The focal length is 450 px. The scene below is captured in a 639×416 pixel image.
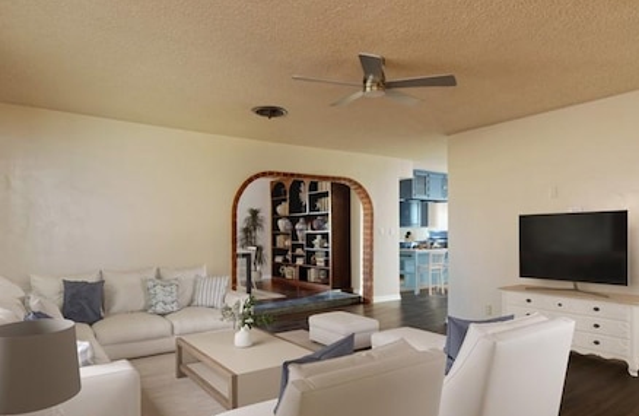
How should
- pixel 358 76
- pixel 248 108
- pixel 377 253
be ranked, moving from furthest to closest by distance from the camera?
pixel 377 253
pixel 248 108
pixel 358 76

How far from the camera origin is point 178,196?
6009 mm

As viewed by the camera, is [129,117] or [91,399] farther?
[129,117]

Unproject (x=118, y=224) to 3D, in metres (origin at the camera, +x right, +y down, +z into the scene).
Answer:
(-2.37, 0.19, 5.59)

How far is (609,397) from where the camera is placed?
3.21m

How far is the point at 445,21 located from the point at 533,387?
2161 millimetres

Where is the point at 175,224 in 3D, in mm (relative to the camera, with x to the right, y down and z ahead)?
(-1832, 206, 5967)

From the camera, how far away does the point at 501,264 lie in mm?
5296

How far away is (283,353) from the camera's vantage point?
339cm

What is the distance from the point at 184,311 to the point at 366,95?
3.20 metres

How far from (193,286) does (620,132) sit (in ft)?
16.2

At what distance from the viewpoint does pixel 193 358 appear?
386 cm

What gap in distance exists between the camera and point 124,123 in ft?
18.5

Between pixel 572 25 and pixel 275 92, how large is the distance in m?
2.59

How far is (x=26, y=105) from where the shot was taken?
16.7 feet

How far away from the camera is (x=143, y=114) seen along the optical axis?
5276mm

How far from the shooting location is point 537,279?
4779mm

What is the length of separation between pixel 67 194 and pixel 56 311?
178 cm

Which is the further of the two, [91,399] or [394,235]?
[394,235]

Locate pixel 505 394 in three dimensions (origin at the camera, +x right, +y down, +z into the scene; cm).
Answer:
(88, 88, 203)

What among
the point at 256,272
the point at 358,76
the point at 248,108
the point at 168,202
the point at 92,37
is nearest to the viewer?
the point at 92,37

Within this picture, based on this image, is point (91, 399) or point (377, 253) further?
point (377, 253)

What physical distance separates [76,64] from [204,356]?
249cm
